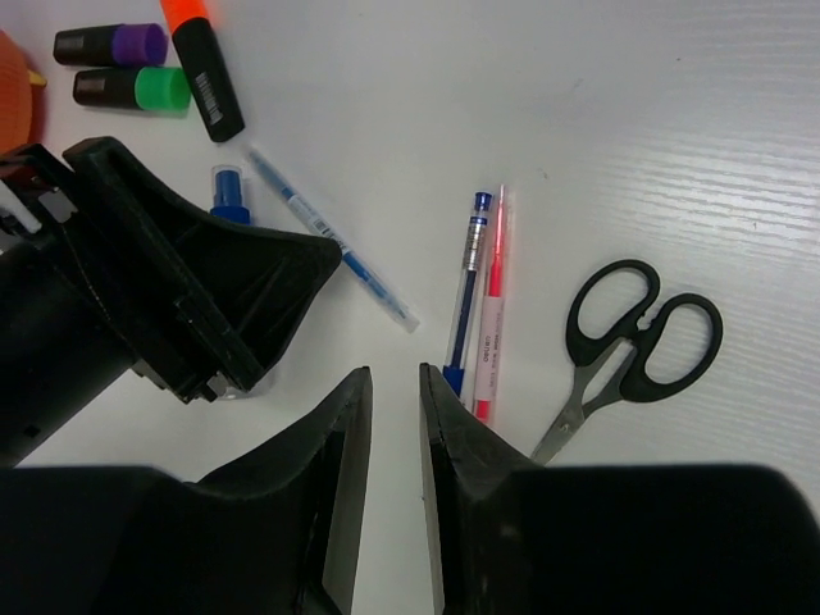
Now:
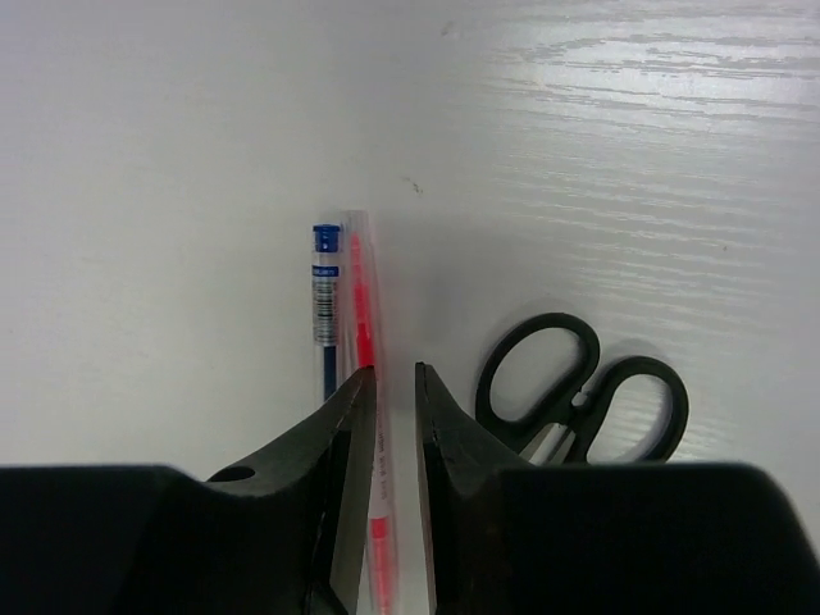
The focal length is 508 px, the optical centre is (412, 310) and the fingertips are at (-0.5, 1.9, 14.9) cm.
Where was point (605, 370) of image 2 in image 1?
[663, 301]
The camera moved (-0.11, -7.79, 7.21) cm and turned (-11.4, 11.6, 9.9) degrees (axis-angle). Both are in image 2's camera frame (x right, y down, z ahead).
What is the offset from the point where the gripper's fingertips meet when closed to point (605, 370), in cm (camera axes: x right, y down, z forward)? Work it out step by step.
Match in image 1: (663, 301)
Lens distortion: small
Without the rotation = (663, 301) rotated by (11.4, -11.6, -9.9) degrees = (537, 170)
Parallax in y = 170 - 370 = -200 px
Pixels from centre = 170 - 310 = -140 px
Depth = (focal length * move down - pixels from centre * move ahead) / parallax = (508 * (-7.79) - (-140) * 7.21) / (-200) = (-3957.32 - (-1009.4)) / (-200) = -2947.92 / (-200) = 14.7 cm
Right of the camera = (x - centre x) * depth / focal length = (605 - 412) * 14.7 / 508 = 5.6 cm
Down from the camera = (y - centre y) * depth / focal length = (370 - 310) * 14.7 / 508 = 1.7 cm
Offset = (right, down, depth) - fingertips = (5.6, 1.7, 14.7) - (-0.5, 1.9, 14.9) = (6.1, -0.2, -0.2) cm
Between the fingers? no
